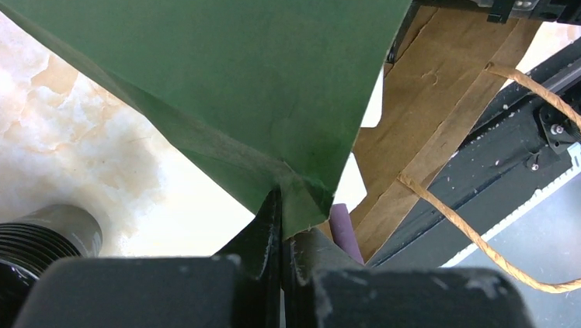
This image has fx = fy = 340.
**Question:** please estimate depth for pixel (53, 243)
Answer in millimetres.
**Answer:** Close to 208 millimetres.

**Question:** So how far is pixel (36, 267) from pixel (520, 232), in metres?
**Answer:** Roughly 0.515 metres in a straight line.

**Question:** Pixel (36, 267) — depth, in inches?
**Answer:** 7.1 inches or so.

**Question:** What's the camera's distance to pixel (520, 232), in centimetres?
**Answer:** About 44.5 centimetres.

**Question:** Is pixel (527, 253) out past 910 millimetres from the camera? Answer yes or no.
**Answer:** No

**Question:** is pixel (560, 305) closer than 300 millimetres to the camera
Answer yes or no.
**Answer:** No

